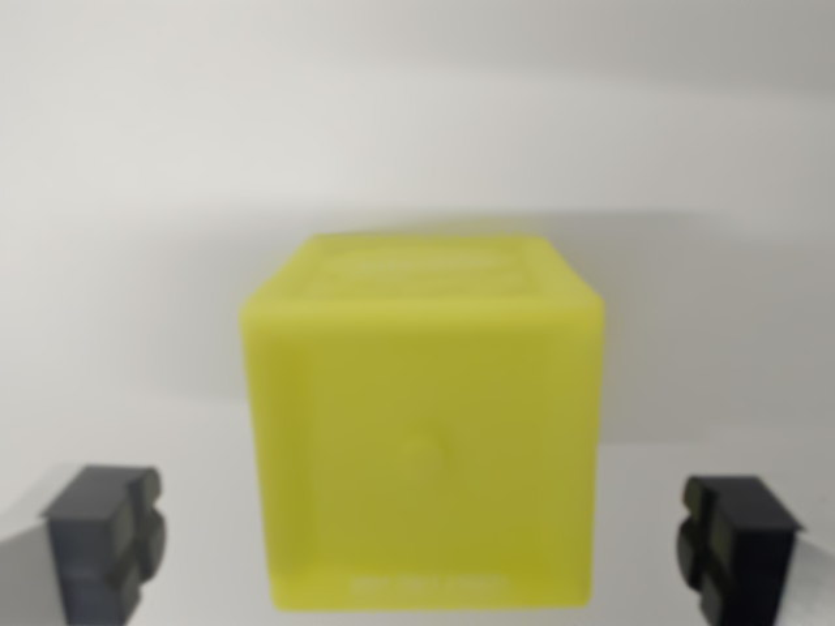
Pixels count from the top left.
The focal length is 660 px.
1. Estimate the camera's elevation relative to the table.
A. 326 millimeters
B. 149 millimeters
B. 149 millimeters
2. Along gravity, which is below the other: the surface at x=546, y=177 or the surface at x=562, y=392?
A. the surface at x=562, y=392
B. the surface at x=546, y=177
B. the surface at x=546, y=177
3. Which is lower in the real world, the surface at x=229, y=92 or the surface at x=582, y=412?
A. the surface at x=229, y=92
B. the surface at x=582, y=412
A. the surface at x=229, y=92
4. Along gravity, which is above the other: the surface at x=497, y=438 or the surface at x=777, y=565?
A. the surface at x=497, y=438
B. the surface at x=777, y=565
B. the surface at x=777, y=565
